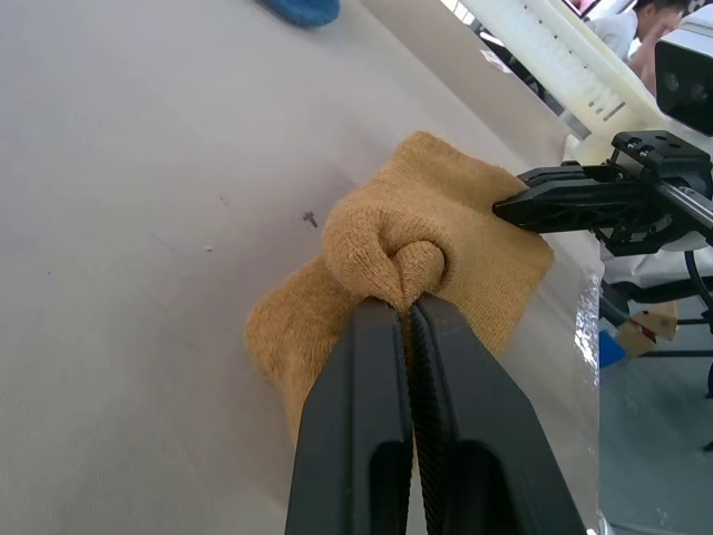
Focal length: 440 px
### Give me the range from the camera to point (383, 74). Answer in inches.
13

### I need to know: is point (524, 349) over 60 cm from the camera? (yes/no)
No.

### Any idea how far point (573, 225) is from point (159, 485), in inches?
8

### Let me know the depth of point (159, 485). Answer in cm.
10

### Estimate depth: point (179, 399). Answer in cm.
12

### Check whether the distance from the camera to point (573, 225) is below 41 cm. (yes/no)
Yes.

